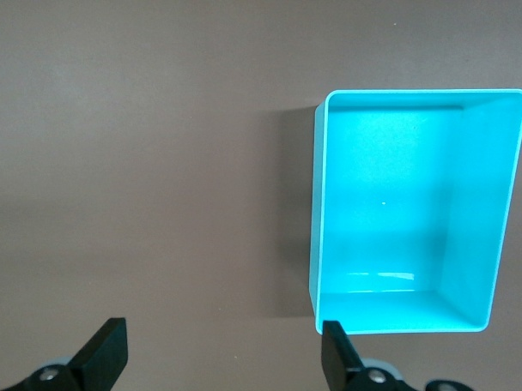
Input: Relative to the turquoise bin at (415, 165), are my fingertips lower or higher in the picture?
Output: Lower.
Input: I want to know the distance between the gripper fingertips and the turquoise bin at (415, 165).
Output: 44.8 cm.
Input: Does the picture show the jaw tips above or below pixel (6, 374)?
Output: Above.
